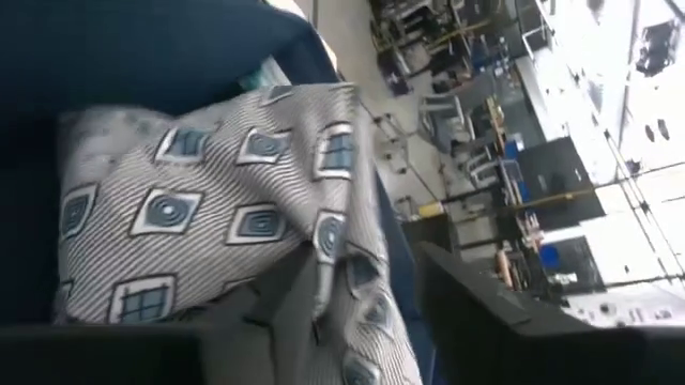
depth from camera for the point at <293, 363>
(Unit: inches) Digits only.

2.9

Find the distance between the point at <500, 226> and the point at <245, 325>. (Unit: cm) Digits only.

321.4

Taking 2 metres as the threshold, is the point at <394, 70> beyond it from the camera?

Yep

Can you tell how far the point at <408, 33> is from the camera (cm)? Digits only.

440.5

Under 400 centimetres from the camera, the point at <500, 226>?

Yep

